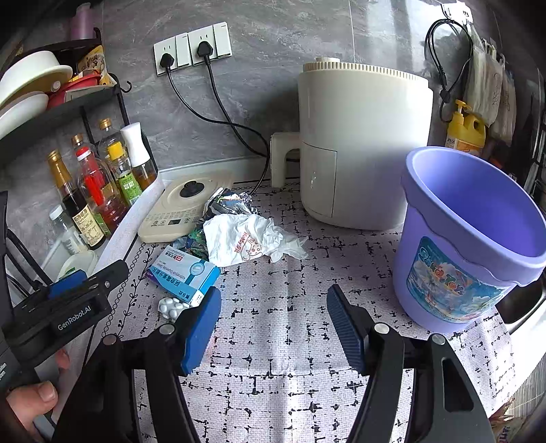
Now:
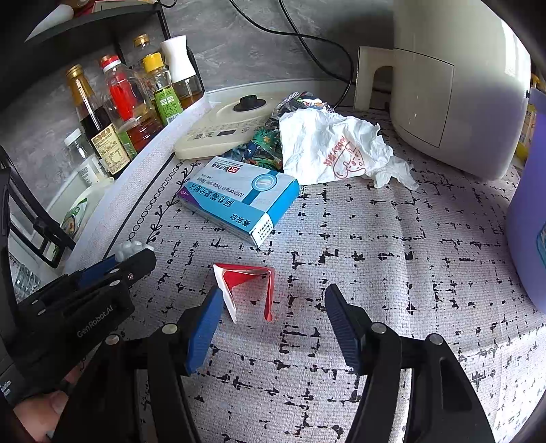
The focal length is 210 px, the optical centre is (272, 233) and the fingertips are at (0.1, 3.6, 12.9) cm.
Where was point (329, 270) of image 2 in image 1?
[236, 321]
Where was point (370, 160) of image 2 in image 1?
[264, 247]
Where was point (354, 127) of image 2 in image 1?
[253, 223]
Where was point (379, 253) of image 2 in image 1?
[268, 309]
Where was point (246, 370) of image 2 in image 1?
[194, 378]
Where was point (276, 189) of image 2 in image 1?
[203, 274]
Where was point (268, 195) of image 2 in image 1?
[199, 278]
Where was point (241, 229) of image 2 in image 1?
[185, 300]
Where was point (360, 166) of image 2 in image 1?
[258, 251]
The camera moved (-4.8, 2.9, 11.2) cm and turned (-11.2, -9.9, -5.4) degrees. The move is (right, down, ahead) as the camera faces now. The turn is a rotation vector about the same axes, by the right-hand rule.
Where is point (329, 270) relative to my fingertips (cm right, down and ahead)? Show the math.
In image 1: (236, 321)
Lens distortion: too large to triangulate
Depth ≈ 14.4 cm
Right of the camera = (x - centre x) · depth / focal length = (329 - 272) · 14.4 / 210 = 3.9 cm
Down from the camera = (y - centre y) · depth / focal length = (270 - 233) · 14.4 / 210 = 2.5 cm
Offset = (right, down, depth) - fingertips = (3.9, 2.5, 14.4) - (0.1, 3.6, 12.9) = (3.8, -1.1, 1.5) cm
If I closed now, would that point be between the fingertips? no
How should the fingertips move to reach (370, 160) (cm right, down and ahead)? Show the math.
In image 1: (264, 247)
Lens distortion: too large to triangulate
Depth ≈ 16.5 cm
Right of the camera ≈ 8.8 cm
Down from the camera ≈ -6.5 cm
Offset = (right, down, depth) - fingertips = (8.8, -6.5, 16.5) - (0.1, 3.6, 12.9) = (8.7, -10.1, 3.6) cm
If I closed now, would that point be between the fingertips? no
